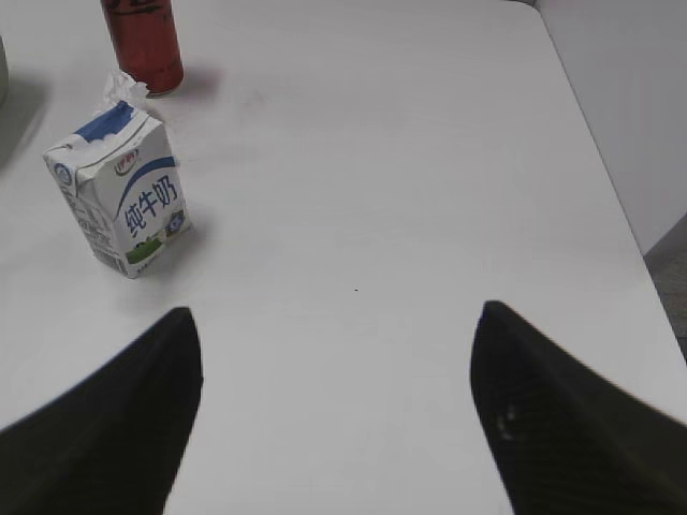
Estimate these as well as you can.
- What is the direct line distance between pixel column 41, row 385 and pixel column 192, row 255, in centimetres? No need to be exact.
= 13
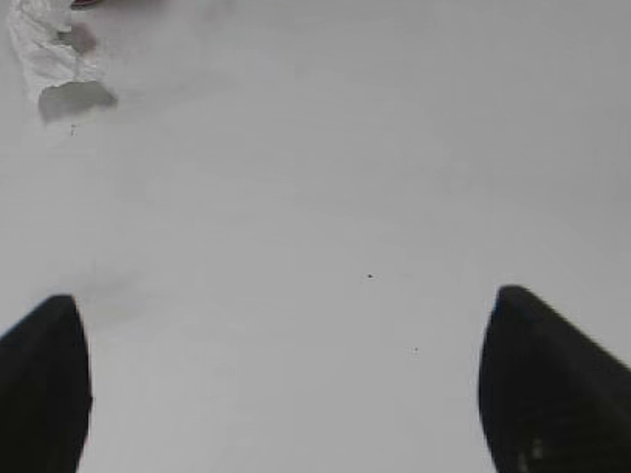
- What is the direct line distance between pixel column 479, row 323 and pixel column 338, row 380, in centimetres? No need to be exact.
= 8
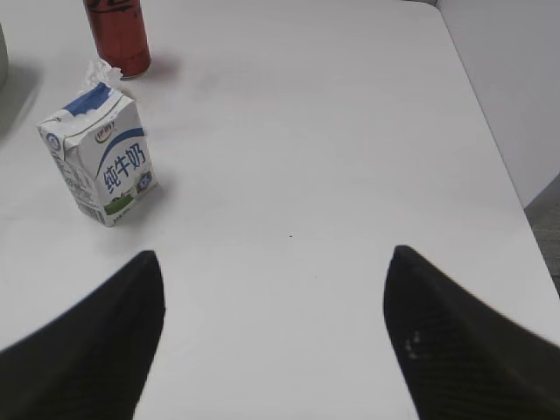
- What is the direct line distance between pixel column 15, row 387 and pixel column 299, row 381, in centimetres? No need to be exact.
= 29
